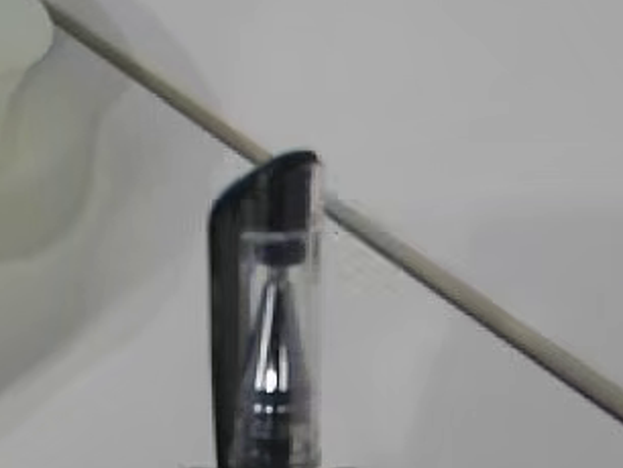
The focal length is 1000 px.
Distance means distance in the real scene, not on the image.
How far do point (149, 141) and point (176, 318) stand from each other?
0.247ft

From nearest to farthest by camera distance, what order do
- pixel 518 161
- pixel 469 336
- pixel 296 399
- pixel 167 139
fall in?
pixel 296 399
pixel 469 336
pixel 518 161
pixel 167 139

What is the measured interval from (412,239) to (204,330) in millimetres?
69

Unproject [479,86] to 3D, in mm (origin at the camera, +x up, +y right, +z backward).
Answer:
(49, 56, -339)

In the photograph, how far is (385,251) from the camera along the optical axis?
0.31m

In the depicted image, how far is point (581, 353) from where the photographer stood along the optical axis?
0.901 feet

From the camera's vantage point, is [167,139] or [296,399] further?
[167,139]

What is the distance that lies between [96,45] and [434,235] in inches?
6.28

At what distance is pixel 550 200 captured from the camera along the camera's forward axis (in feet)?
1.01

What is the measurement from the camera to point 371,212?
314mm

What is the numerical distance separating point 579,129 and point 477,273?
0.206 feet

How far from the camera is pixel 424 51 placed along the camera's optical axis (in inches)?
13.89

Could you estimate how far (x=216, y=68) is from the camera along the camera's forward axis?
365 mm

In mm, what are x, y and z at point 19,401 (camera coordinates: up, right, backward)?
(-50, -87, -292)

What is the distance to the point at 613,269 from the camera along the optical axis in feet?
0.95

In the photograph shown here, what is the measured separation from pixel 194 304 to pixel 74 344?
0.04 metres

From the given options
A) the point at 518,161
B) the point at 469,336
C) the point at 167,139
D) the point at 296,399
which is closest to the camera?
the point at 296,399

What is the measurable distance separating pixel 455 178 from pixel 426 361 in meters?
0.07

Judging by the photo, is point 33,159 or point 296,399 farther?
point 33,159

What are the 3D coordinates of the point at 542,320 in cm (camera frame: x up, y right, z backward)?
(-2.4, 6.5, -28.2)

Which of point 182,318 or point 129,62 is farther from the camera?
point 129,62

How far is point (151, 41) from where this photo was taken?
379 mm

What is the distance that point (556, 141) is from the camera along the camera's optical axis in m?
0.32
